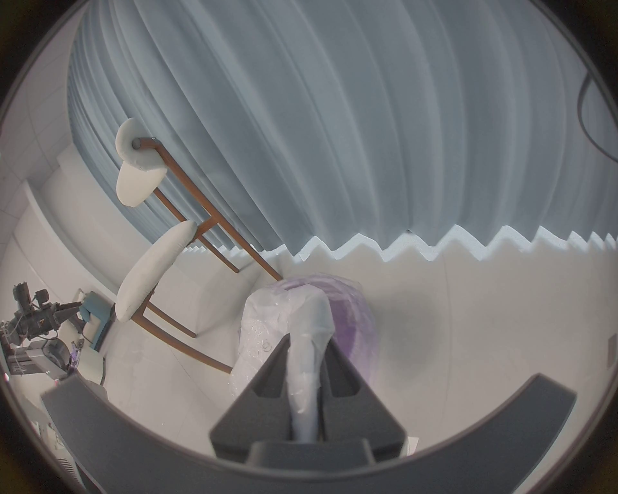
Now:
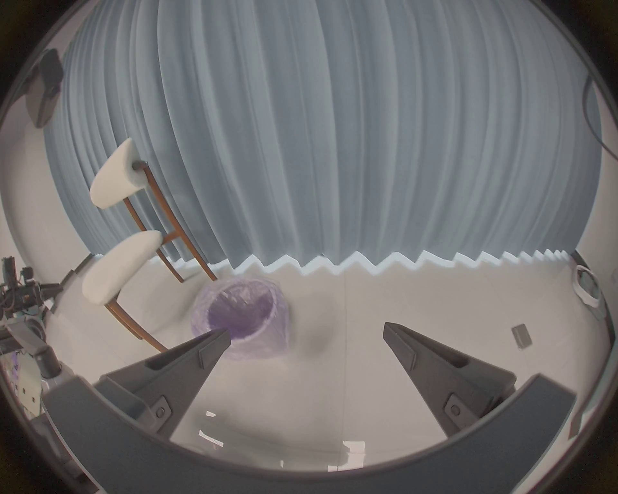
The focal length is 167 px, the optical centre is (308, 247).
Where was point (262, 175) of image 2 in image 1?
[316, 123]
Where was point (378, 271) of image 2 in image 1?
[487, 254]
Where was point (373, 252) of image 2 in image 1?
[485, 227]
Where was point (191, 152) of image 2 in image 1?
[213, 116]
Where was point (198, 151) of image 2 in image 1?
[223, 113]
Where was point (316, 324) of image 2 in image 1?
[408, 335]
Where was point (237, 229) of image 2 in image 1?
[292, 205]
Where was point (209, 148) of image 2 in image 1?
[237, 106]
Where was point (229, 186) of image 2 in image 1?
[272, 149]
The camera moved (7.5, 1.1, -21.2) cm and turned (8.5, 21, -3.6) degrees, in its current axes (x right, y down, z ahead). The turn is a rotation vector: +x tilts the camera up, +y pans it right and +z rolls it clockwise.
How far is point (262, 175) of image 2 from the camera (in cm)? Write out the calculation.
In image 1: (316, 123)
Lens distortion: too large to triangulate
Depth ≈ 65.2 cm
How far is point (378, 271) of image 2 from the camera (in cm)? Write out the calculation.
In image 1: (487, 254)
Lens distortion: too large to triangulate
Depth ≈ 78.6 cm
